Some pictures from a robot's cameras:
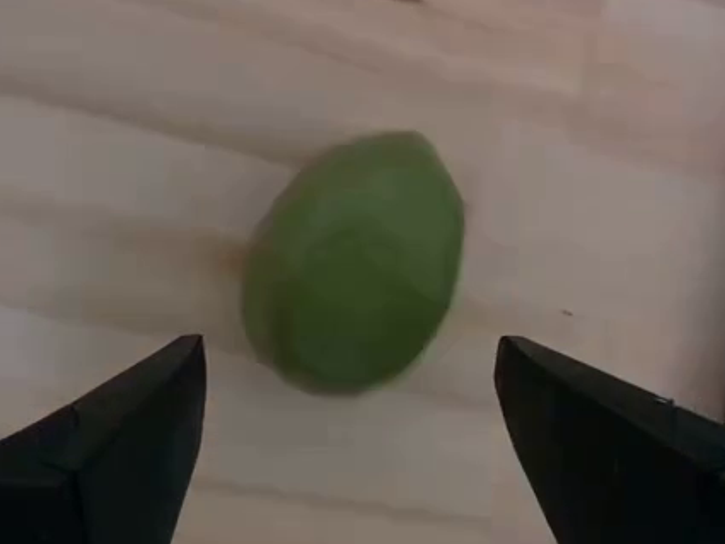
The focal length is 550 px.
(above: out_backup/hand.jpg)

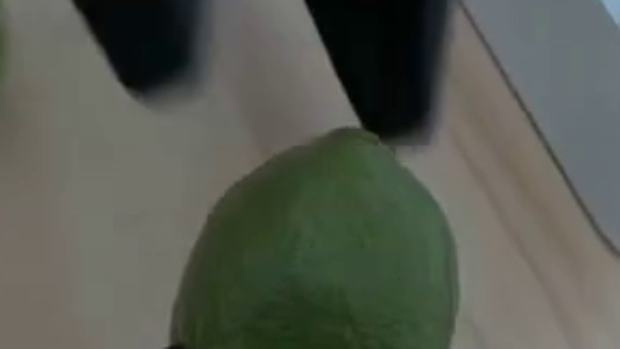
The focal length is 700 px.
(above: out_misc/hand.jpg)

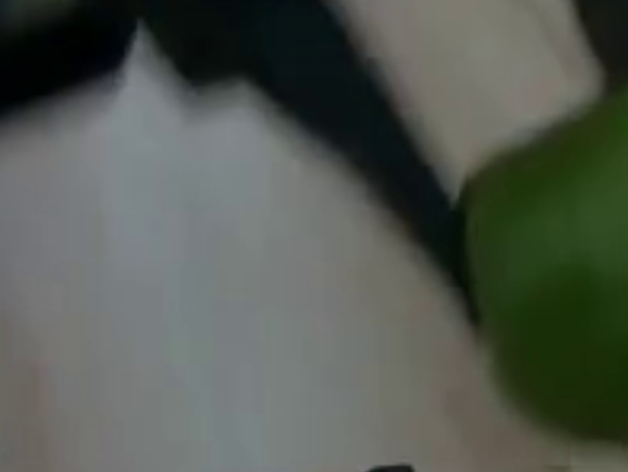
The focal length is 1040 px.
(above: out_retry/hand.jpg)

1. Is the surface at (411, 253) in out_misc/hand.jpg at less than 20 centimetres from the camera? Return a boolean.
True
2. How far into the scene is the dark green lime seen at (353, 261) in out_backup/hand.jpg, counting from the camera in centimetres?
10.8 centimetres.
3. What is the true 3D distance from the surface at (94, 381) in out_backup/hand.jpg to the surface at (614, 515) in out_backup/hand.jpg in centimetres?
11.4 centimetres.
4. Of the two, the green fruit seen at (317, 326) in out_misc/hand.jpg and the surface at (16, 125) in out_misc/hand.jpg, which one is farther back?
The surface at (16, 125) in out_misc/hand.jpg.
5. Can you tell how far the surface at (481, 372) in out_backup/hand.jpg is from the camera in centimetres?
15.2 centimetres.
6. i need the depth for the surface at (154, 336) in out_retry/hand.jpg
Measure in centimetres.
32.0 centimetres.
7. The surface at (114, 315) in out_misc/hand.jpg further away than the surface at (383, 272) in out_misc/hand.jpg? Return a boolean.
True
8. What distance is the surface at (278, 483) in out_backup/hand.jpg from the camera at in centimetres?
14.4 centimetres.
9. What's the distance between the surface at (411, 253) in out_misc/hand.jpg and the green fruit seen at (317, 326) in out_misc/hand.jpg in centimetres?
1.6 centimetres.
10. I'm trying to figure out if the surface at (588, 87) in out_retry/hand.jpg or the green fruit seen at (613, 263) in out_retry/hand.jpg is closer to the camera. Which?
The green fruit seen at (613, 263) in out_retry/hand.jpg.
